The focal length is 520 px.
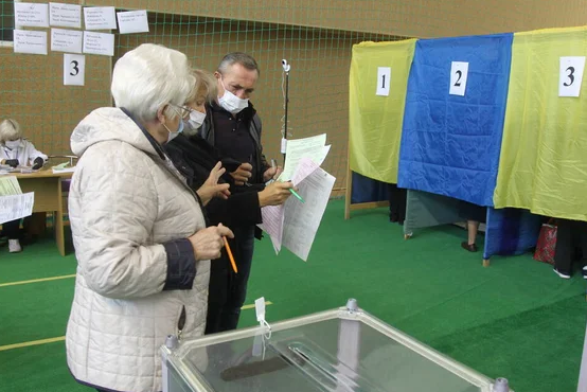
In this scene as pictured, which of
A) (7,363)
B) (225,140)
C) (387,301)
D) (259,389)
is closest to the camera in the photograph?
(259,389)

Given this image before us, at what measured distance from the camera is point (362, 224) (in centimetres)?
532

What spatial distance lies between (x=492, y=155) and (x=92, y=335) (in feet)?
11.4

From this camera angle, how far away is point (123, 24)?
14.9 ft

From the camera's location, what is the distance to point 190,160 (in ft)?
5.57

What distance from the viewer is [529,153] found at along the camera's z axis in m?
3.77

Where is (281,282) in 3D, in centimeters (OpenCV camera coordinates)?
(-9, 60, 367)

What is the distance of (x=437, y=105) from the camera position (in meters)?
4.39

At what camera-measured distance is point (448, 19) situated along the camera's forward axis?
24.4 ft

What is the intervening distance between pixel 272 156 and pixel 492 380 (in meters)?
5.45

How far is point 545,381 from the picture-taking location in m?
2.49

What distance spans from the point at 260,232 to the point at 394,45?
326 cm

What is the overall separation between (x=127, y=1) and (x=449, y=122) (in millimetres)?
3264

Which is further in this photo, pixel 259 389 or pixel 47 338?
pixel 47 338

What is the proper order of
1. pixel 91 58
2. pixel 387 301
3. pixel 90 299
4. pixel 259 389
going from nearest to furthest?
pixel 259 389 → pixel 90 299 → pixel 387 301 → pixel 91 58

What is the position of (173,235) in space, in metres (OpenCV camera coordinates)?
(-0.27, 0.09, 1.17)

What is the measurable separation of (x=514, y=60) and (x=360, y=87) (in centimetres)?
173

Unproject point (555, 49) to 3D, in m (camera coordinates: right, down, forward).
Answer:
(1.77, -0.99, 3.54)

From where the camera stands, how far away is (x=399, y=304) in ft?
11.0

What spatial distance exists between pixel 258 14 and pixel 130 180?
17.0ft

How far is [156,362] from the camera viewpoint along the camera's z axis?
115 centimetres

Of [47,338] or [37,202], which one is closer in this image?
[47,338]

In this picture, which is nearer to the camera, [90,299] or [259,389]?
[259,389]
